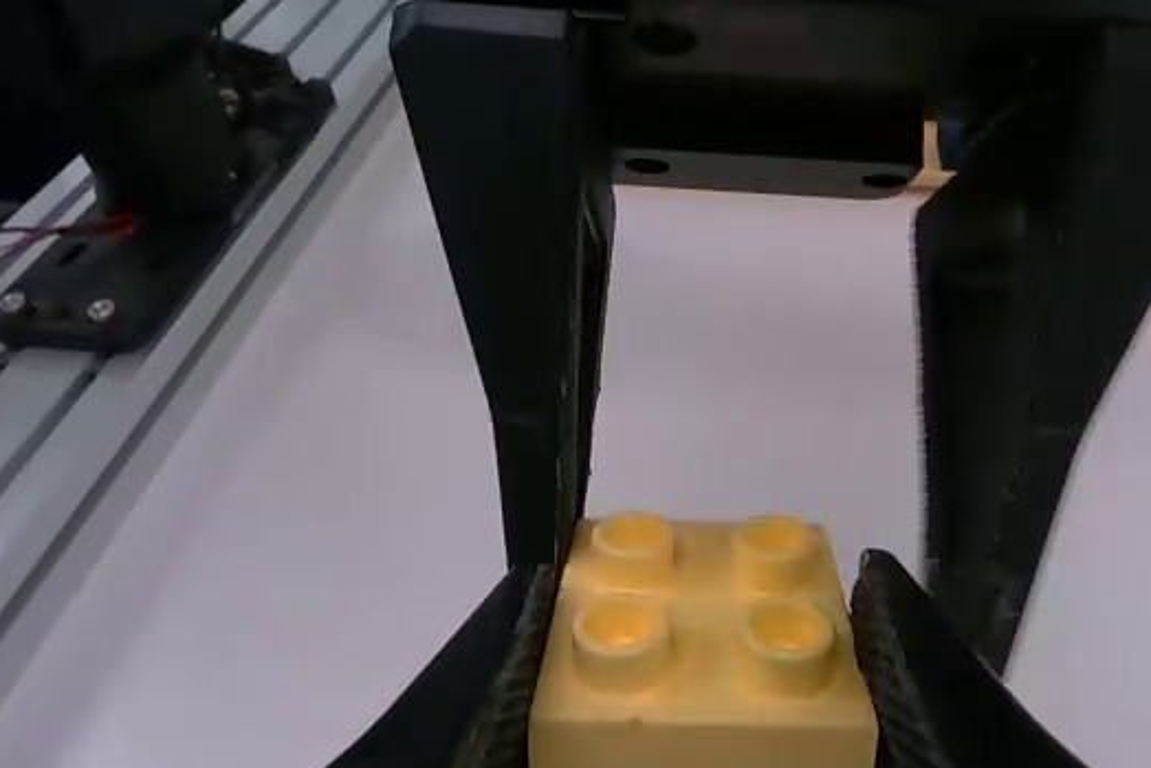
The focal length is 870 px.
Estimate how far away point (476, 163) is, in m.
0.094
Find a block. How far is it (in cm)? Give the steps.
Position in the image: (700, 731)
Edge pixels: (542, 661), (854, 661)
Size in the image = 854 - 542 = 312 px
Actual size ≈ 2.9 cm
Distance from the camera = focal length × actual size / size in the image = 870 × 2.9 / 312 = 8.1 cm
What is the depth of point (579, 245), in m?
0.101
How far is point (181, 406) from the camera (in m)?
0.369
